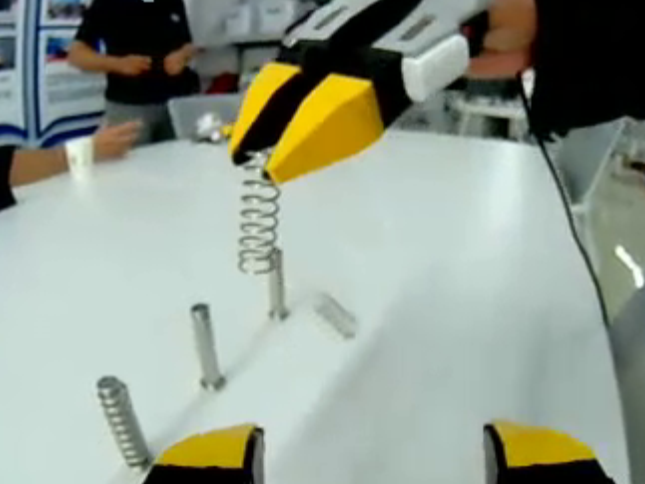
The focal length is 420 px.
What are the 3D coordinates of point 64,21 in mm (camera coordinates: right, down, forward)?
(-1446, -1170, 1769)

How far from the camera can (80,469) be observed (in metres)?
0.182

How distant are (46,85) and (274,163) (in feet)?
7.772

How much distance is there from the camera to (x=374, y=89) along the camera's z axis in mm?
151

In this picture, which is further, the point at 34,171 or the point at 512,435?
the point at 34,171

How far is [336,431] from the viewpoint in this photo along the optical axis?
0.225m

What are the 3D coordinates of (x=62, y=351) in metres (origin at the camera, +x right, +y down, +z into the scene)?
(-0.205, 0.085, 0.279)

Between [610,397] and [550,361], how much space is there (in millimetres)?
56

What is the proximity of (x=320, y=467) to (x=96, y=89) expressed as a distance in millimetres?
2536

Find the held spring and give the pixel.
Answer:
[258, 221]

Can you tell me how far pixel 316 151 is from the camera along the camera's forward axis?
0.497 ft

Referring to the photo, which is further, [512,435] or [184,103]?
[184,103]

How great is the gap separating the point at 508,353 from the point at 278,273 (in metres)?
0.185

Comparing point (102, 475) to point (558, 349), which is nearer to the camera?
point (102, 475)

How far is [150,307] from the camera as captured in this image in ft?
1.146

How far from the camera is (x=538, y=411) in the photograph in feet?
0.739

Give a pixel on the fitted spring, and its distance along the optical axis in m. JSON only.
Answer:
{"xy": [126, 425], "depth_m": 0.178}

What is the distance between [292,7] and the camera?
2489 mm

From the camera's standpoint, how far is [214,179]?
2.645 ft
